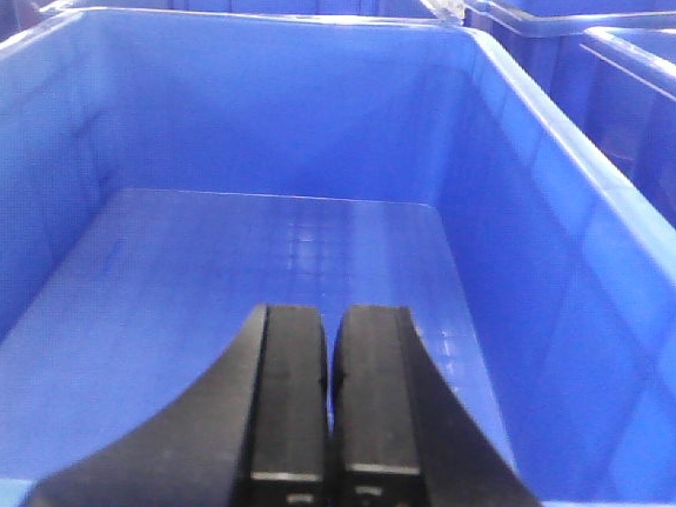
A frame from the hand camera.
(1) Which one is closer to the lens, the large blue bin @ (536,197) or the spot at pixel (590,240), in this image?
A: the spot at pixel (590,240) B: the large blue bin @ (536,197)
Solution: A
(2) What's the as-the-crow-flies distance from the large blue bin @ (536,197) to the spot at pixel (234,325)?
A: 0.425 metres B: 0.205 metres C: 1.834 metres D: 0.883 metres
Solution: B
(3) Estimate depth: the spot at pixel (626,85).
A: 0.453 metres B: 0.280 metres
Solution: A
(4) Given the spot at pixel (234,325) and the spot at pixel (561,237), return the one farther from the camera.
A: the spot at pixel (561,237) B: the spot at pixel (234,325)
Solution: B
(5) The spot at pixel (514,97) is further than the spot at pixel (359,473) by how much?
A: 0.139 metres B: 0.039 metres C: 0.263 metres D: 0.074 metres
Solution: C
